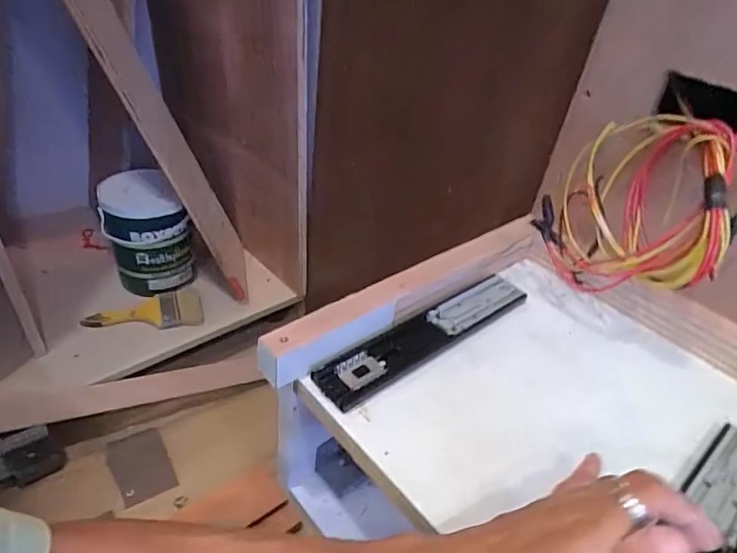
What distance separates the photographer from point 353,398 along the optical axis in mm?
392

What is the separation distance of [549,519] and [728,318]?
0.34 m

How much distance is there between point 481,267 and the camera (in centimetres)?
53.6

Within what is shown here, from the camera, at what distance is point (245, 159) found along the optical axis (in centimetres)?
114.8

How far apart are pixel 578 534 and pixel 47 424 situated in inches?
34.00

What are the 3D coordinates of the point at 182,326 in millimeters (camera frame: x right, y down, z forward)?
(-385, 104, 1000)

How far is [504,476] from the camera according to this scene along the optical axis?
361 mm

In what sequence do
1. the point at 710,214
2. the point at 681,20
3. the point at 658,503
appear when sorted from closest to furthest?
the point at 658,503
the point at 710,214
the point at 681,20

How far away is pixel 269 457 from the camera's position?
37.96 inches

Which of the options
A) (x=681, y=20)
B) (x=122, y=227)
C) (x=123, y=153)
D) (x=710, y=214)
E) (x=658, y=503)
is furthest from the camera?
(x=123, y=153)

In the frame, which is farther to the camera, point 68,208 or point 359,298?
point 68,208

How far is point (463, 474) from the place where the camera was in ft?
1.17

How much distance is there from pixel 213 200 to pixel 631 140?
2.594ft

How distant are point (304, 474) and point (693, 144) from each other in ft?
1.61

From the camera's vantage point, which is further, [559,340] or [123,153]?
[123,153]

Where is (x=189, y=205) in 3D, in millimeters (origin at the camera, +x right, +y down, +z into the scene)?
(-367, -143, 996)

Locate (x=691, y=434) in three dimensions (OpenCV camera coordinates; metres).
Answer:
(0.259, 0.128, 0.402)

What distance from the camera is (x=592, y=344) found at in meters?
0.48

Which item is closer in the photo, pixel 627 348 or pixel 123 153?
pixel 627 348

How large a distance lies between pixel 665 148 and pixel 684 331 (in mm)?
181

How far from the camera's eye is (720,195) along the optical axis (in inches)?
15.84

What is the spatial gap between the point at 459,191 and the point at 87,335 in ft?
2.77

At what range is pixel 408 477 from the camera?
344 millimetres
